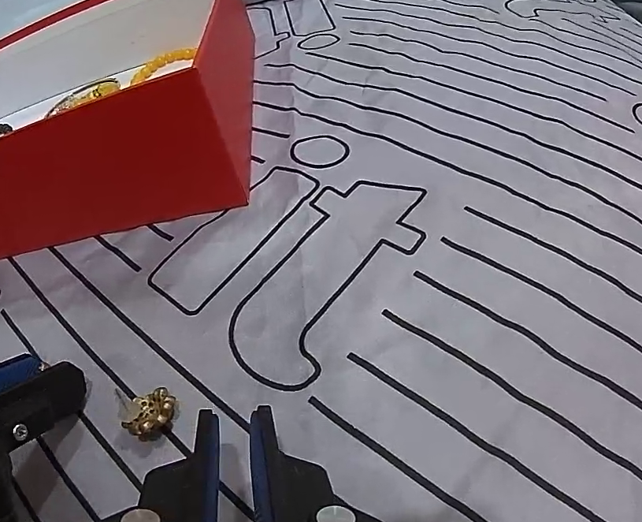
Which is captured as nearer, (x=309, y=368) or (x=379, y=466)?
(x=379, y=466)

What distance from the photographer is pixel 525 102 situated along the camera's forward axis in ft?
0.72

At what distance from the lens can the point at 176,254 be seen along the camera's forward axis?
190mm

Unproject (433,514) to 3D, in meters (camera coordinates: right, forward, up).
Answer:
(0.033, 0.116, -0.066)

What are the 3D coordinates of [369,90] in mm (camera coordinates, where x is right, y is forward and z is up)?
(27, 241, 88)

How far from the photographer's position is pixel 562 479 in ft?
0.38

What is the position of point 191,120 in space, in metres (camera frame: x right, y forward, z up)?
(-0.045, 0.166, 0.051)

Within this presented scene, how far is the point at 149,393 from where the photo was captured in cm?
15.3

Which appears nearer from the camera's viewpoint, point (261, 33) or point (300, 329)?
point (300, 329)

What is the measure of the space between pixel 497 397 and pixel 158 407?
105 mm

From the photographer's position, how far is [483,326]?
149 mm

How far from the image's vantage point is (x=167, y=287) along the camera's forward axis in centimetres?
18.1

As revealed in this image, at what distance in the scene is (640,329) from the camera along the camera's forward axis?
0.450ft

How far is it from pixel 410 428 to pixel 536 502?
0.143 feet

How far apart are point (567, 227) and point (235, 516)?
0.496ft

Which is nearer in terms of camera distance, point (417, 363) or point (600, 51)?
point (417, 363)

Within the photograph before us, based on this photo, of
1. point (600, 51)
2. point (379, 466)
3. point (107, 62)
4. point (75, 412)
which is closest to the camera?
point (379, 466)

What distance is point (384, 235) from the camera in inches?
7.06

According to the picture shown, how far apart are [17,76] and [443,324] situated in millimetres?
350

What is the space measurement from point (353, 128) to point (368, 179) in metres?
0.04

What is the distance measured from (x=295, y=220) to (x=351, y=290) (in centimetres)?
4.1

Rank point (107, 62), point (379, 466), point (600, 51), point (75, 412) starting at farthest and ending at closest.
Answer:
1. point (107, 62)
2. point (600, 51)
3. point (75, 412)
4. point (379, 466)

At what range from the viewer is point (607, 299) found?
5.77 inches
